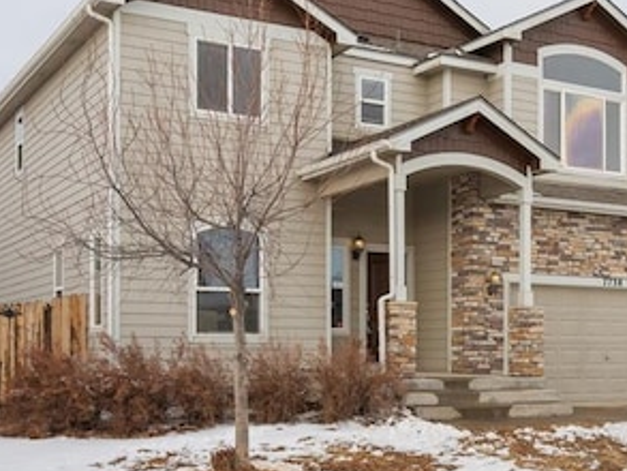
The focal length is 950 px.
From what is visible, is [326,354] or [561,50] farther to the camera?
[561,50]

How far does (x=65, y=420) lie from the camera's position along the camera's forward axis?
11374mm

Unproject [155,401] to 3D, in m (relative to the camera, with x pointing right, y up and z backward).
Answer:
(-1.86, -1.95, -11.38)

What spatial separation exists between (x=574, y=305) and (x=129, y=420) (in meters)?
8.92

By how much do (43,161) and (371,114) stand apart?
576 centimetres

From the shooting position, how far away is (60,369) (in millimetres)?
11457

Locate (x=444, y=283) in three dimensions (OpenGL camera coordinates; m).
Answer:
(2.23, -0.82, -16.16)

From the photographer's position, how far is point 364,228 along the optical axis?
16.3 meters

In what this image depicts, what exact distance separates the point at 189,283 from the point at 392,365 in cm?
317

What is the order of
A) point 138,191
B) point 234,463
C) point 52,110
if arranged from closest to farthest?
1. point 234,463
2. point 138,191
3. point 52,110

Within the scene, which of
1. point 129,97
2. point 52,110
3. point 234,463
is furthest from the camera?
point 52,110

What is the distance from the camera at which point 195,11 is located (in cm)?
1429

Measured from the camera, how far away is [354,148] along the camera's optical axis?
1413 centimetres

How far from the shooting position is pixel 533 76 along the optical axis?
17.3 metres

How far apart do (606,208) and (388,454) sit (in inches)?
333

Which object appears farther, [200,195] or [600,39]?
[600,39]

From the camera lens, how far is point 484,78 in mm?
17167

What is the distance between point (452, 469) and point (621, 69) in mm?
11239

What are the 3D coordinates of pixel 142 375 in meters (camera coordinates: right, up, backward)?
(-2.00, -1.65, -11.37)

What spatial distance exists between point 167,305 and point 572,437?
592 cm

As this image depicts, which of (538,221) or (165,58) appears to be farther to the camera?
(538,221)

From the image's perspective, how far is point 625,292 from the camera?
690 inches

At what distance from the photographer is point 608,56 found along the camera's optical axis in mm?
18194
